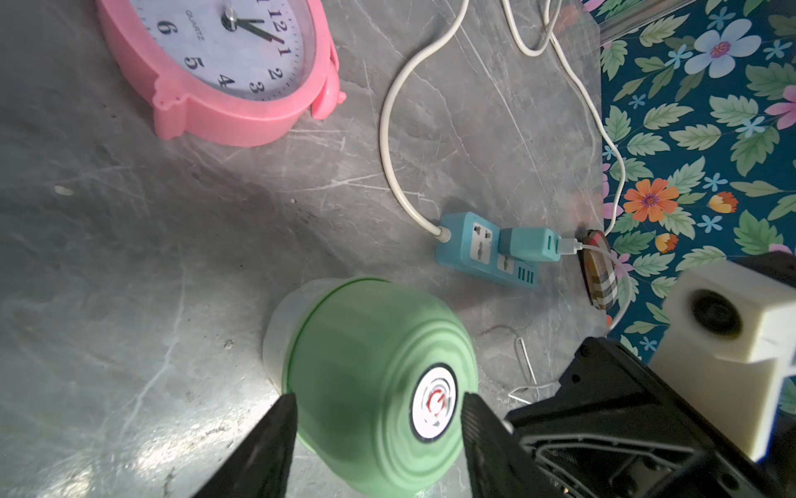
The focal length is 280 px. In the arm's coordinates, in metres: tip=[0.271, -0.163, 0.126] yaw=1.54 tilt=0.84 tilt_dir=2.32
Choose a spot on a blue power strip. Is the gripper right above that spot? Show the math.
Blue power strip: pixel (468, 253)
Spot straight below the gripper: (379, 404)
Error right in the image ≈ 0.166 m
Error up in the image ≈ 0.061 m
Image right, in the arm's axes = (cos(yaw), sin(yaw)) = (cos(1.54), sin(1.54)) = (0.031, 1.000)
Image up, in the arm's axes = (-sin(yaw), cos(yaw)) = (-1.000, 0.031)
Move = error right × image right + error up × image up = 0.166 × (0.031, 1.000) + 0.061 × (-1.000, 0.031) = (-0.056, 0.168) m
New position = tip + move = (0.271, -0.163) + (-0.056, 0.168) = (0.215, 0.005) m
Length of the move = √((-0.056)² + 0.168²) = 0.177 m
Lined up (within 0.02 m)? 0.177 ≥ 0.02, so no
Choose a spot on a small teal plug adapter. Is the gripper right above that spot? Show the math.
Small teal plug adapter: pixel (529, 244)
Spot straight below the gripper: (379, 404)
Error right in the image ≈ 0.220 m
Error up in the image ≈ 0.069 m
Image right, in the arm's axes = (cos(yaw), sin(yaw)) = (cos(1.54), sin(1.54)) = (0.031, 1.000)
Image up, in the arm's axes = (-sin(yaw), cos(yaw)) = (-1.000, 0.031)
Move = error right × image right + error up × image up = 0.220 × (0.031, 1.000) + 0.069 × (-1.000, 0.031) = (-0.062, 0.222) m
New position = tip + move = (0.271, -0.163) + (-0.062, 0.222) = (0.209, 0.059) m
Length of the move = √((-0.062)² + 0.222²) = 0.230 m
Lined up (within 0.02 m)? 0.230 ≥ 0.02, so no
